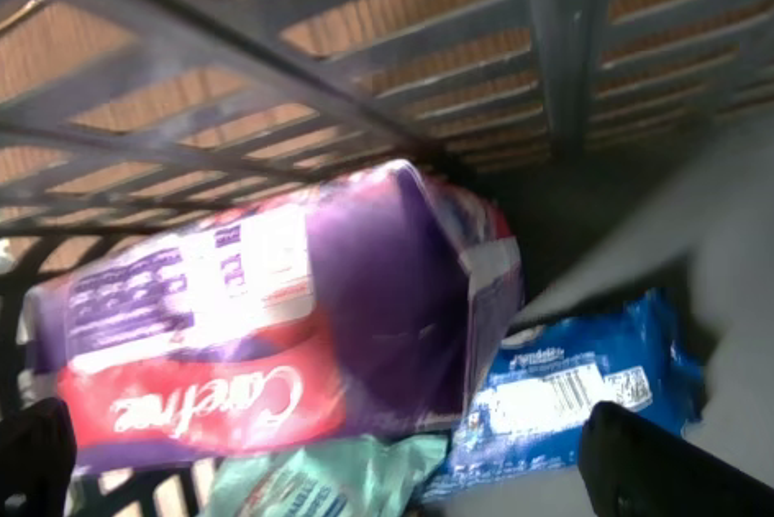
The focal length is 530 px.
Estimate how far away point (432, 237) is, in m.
0.104
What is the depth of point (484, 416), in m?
0.196
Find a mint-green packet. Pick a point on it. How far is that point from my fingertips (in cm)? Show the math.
Where the fingertips would meet: pixel (319, 431), depth ≈ 9.5 cm
Mint-green packet: pixel (328, 488), depth ≈ 18.8 cm
Forward = object depth - fingertip depth = 18.8 - 9.5 = 9.3 cm
Right of the fingertips ≈ 0.2 cm
Down from the fingertips ≈ 5.3 cm
Total distance = √(forward² + right² + down²) = √(9.3² + 0.2² + 5.3²) = 10.7 cm
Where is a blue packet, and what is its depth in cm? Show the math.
Position in the image: (587, 361)
Edge pixels: (530, 330), (570, 464)
Apparent span = √((570 - 530)² + (464 - 330)²) = 140 px
True span ≈ 4.8 cm
Depth = focal length · true span / apparent span = 530 · 4.8 / 140 = 18.2 cm
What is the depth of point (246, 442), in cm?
11.9
